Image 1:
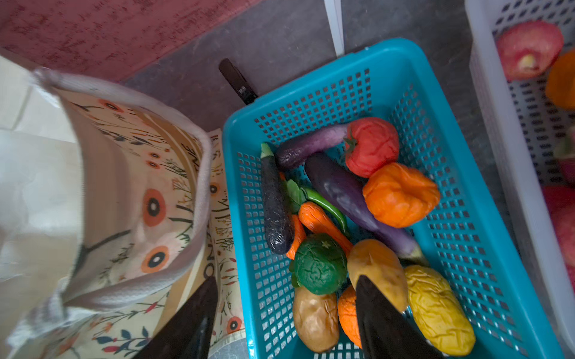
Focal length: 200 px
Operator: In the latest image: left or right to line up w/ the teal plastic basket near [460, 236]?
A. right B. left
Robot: A. right
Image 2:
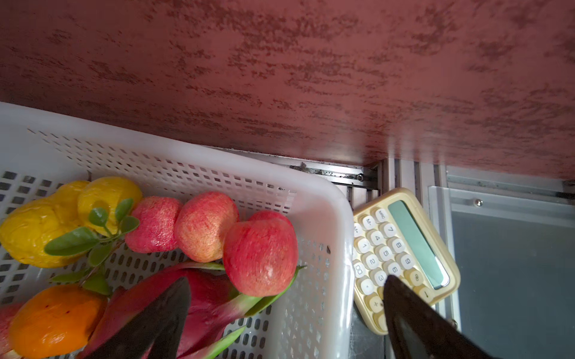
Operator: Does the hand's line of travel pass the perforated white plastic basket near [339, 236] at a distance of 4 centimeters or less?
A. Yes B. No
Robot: B. No
